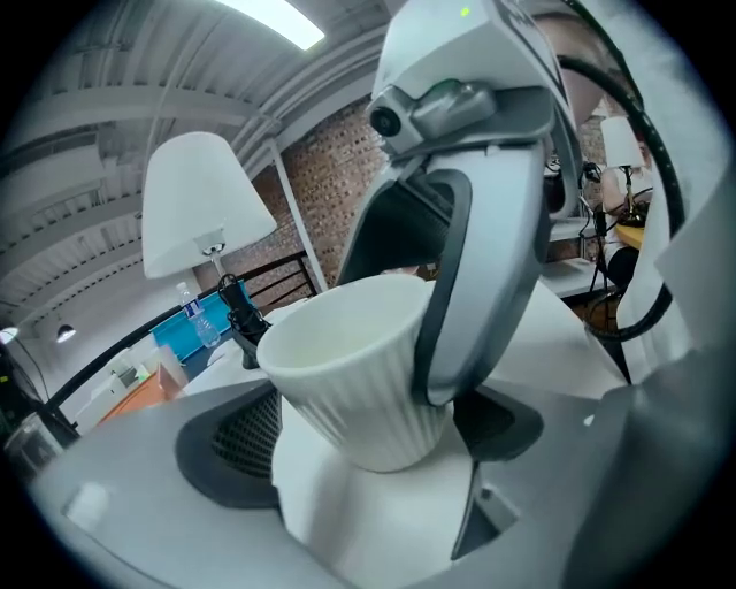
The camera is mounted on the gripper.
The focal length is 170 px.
How far from the camera would you say the spot at (x=236, y=319) is (millimetres)? Return JSON. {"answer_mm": 248}
How far from the camera would you say the spot at (x=248, y=161) is (millimetres)? Return JSON. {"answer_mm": 1950}
How far from the camera would you say the spot at (x=354, y=310) is (millimetres)? Return JSON. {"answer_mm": 119}
How far from the camera would you say the spot at (x=375, y=171) is (millimetres)? Return JSON. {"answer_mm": 1667}
How far from the camera would you say the spot at (x=228, y=194) is (millimetres)? Return JSON. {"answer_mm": 164}
How far from the camera would you say the spot at (x=274, y=408) is (millimetres)? Return JSON. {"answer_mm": 52}
What's the z-distance of the spot at (x=238, y=402) from the camera (millimetres)? Return JSON. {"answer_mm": 37}
Estimate how far the spot at (x=248, y=161) lies from the spot at (x=375, y=171) in the physical scene. Report lengths in millimetres. Return JSON. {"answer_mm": 2034}
